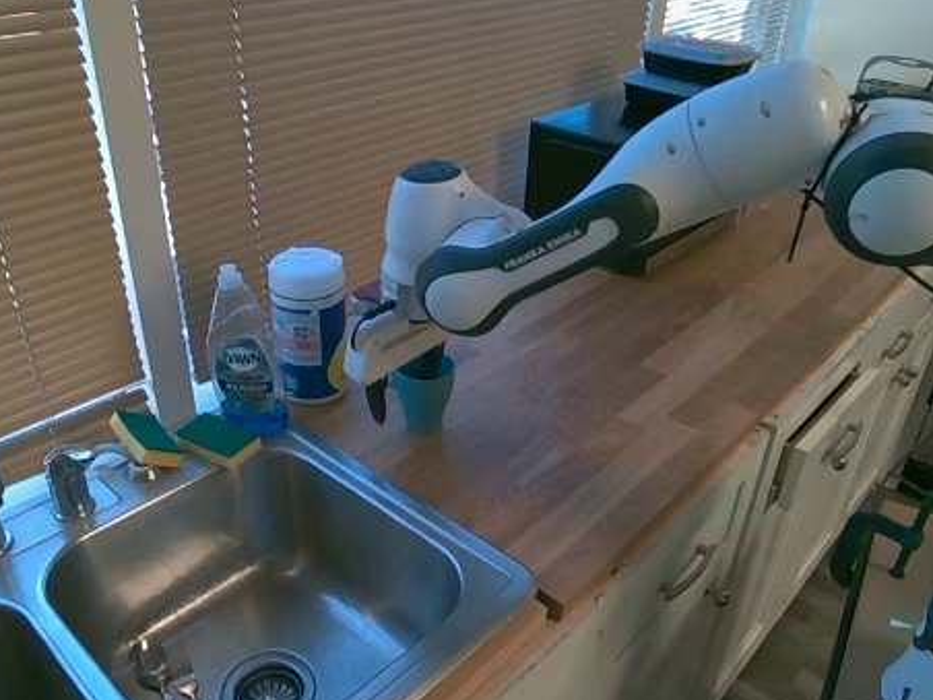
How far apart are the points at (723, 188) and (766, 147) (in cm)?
4.9
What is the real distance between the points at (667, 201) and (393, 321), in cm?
35.4
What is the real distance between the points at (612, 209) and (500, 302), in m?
0.14
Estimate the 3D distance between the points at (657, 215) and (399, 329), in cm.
34.7
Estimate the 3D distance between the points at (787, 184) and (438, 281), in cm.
32.5
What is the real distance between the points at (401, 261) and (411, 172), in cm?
10.1
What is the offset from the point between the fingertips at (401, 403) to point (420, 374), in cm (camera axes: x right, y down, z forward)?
2.6, -3.9, 1.1
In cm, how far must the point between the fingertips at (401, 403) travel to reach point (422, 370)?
5.3
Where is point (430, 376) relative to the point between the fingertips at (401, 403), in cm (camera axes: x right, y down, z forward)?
3.9, -3.6, -0.3
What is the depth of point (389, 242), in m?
0.95
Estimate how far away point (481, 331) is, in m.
0.85
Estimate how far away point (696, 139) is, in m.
0.72
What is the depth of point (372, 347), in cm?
97.4
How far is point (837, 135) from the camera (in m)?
0.68
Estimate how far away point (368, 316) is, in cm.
96.2
